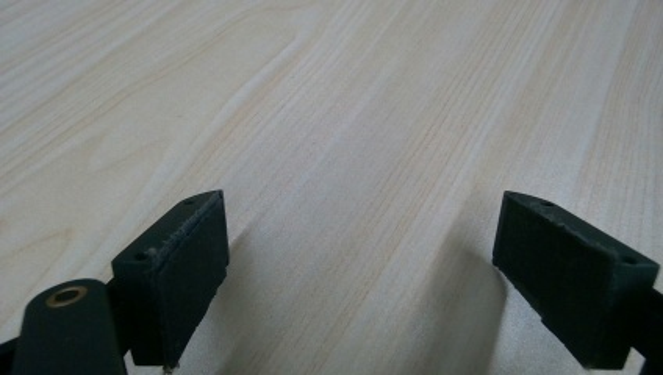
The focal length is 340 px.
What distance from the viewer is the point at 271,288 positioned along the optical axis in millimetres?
99

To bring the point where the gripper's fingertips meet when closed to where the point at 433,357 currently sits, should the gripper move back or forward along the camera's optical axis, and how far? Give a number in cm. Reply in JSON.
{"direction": "back", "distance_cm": 2.1}

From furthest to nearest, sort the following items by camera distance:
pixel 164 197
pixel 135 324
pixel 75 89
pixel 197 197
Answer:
pixel 75 89
pixel 164 197
pixel 197 197
pixel 135 324

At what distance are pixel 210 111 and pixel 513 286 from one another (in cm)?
12.0

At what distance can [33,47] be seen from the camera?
14.5 cm

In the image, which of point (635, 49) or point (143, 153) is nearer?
point (143, 153)

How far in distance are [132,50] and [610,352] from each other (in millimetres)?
183

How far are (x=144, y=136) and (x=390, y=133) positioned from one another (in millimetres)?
90

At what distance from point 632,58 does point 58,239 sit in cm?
23.2

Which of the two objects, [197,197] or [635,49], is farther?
[635,49]

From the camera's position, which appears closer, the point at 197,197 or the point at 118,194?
the point at 197,197

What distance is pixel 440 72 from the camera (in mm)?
140

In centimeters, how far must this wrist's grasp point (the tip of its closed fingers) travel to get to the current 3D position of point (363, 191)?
0.5

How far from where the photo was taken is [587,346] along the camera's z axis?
0.065m

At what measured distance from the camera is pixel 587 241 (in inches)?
2.50

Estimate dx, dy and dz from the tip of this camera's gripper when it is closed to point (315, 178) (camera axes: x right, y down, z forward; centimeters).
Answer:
(-1.6, -0.9, 0.4)

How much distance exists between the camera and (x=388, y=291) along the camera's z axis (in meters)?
0.099

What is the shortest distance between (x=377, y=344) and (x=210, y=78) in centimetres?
11.6

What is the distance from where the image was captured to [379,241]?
0.106 m

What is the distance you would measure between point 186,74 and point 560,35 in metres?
0.165

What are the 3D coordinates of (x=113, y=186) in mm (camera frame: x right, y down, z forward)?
(-74, 0, 114)

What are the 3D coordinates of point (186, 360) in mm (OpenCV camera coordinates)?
(-39, 47, 90)

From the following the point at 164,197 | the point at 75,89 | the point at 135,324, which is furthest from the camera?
the point at 75,89

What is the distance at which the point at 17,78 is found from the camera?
0.449ft

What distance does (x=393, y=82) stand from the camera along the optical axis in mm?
137

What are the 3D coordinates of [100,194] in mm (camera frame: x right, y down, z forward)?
(-77, 3, 113)

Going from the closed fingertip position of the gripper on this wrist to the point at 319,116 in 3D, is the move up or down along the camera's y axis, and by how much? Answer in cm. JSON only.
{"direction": "up", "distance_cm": 3.3}
